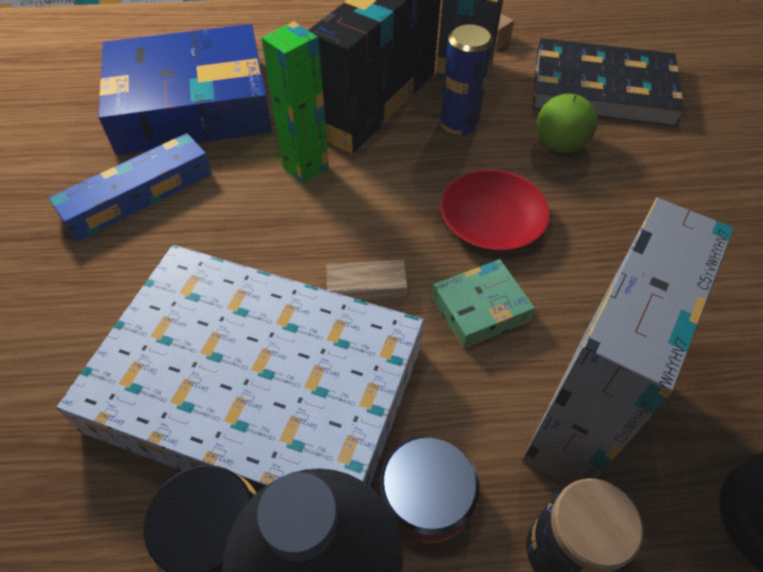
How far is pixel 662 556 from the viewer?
0.520 meters

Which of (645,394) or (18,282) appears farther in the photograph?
(18,282)

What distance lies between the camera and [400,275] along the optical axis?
666 mm

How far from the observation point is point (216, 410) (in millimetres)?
534

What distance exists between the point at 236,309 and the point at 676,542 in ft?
1.461

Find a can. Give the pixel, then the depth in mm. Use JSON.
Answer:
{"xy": [429, 488], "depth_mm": 517}

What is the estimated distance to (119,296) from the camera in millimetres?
672

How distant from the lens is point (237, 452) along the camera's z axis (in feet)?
1.679

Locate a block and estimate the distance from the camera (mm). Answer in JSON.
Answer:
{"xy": [368, 279], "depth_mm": 663}

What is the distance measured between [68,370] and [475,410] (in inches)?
16.09

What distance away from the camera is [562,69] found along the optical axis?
87.4 cm

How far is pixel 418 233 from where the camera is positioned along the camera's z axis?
0.728 m

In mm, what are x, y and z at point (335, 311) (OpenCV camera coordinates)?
(-45, 24, 594)

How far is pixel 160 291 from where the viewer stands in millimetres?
607

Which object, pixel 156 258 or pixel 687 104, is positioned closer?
pixel 156 258

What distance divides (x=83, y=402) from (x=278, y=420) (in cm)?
17.2

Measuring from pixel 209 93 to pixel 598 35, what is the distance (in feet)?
2.001

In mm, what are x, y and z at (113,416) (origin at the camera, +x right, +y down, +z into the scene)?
(-230, 112, 530)

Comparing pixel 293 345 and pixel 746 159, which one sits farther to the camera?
pixel 746 159
